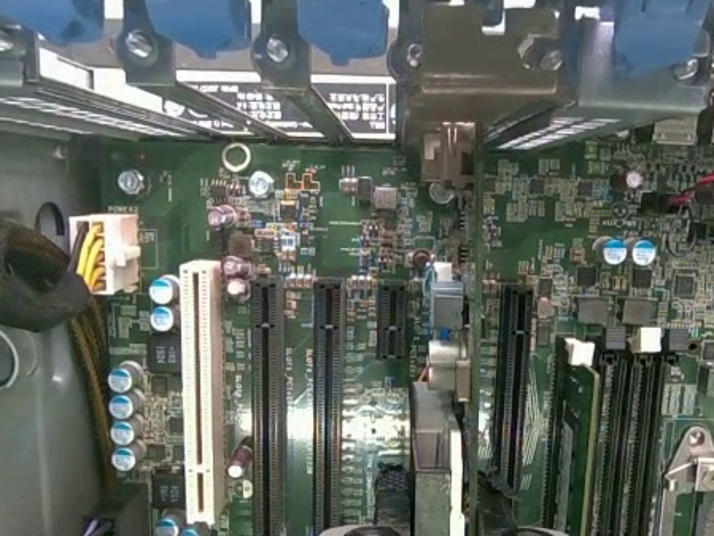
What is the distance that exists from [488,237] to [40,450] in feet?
0.50

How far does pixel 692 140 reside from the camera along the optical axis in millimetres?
181

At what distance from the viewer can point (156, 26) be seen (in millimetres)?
85

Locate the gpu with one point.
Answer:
(438,533)

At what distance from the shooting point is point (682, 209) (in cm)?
18.8

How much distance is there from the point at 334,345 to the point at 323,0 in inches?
5.52

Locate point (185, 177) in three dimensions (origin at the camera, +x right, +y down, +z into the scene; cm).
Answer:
(-5.5, -2.9, 20.8)

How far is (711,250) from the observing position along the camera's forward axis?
0.654ft

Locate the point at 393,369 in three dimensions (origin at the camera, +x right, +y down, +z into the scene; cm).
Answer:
(1.3, 3.4, 21.0)

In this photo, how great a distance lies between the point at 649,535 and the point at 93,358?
0.20m

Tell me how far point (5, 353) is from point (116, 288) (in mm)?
34

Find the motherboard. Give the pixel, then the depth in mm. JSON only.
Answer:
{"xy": [355, 223], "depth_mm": 206}

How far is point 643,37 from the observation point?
81 millimetres

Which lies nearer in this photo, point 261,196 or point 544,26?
point 544,26

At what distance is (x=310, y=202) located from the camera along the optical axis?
8.12 inches

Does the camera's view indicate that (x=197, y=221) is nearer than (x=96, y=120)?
No

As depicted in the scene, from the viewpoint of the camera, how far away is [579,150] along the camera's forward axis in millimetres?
199

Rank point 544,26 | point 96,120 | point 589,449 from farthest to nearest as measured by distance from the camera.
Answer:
point 589,449, point 96,120, point 544,26

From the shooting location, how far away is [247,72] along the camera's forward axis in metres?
0.10
